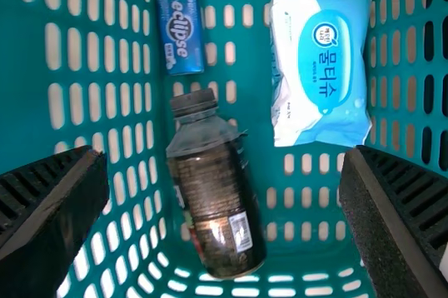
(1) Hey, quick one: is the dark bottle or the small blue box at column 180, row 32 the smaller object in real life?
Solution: small blue box
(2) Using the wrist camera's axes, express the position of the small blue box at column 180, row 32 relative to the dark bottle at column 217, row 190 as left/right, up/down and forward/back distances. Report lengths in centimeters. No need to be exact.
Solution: left: 4 / up: 14 / forward: 3
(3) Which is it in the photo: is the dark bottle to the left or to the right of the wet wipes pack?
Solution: left
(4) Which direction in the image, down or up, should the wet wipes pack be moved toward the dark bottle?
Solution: down
